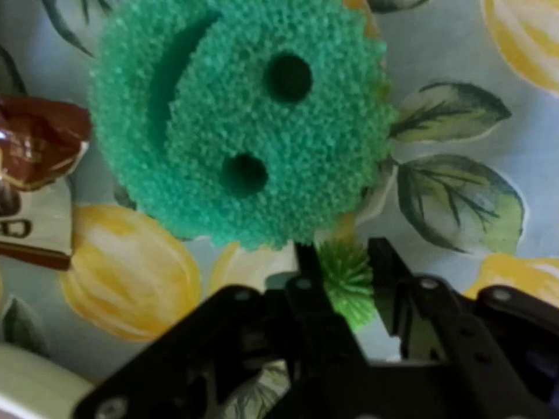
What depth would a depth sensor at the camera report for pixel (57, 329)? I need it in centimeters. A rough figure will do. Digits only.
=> 22
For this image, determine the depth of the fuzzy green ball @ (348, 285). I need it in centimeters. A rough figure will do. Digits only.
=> 15
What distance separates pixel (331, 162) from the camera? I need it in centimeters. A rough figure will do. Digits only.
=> 13
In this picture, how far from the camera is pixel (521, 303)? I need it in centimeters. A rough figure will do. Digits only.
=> 12
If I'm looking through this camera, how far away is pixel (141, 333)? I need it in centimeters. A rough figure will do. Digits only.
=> 22
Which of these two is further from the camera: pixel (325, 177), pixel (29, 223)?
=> pixel (29, 223)
